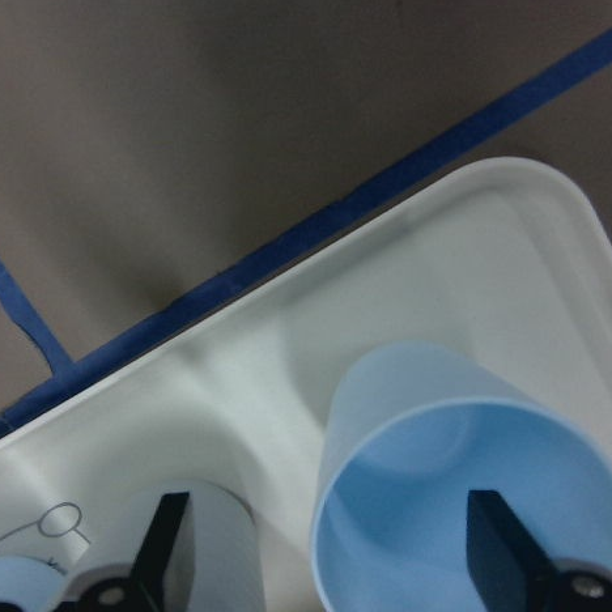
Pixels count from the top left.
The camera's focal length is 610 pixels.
Find: distance between gripper tips and the cup at <426, 429>.
7.7 centimetres
